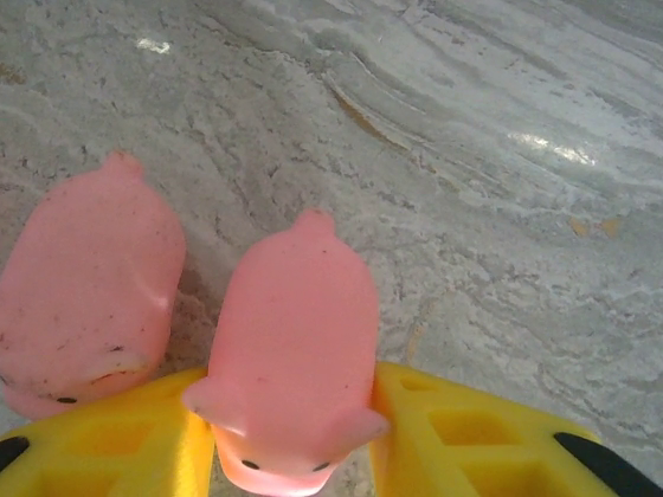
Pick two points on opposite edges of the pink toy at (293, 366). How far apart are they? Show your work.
Physical size ≈ 3.5 cm
Edge pixels: (233, 276), (350, 451)
Size in the image = √((350 - 233)² + (451 - 276)²) = 211 px
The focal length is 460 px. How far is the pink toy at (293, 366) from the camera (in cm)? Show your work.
Distance = focal length × physical size / size in the image = 460 × 3.5 / 211 = 7.6 cm
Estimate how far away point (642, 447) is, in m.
0.096
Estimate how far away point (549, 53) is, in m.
0.118
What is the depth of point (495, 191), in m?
0.109
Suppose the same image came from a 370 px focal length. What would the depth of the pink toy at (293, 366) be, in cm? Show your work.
Distance = focal length × physical size / size in the image = 370 × 3.5 / 211 = 6.1 cm
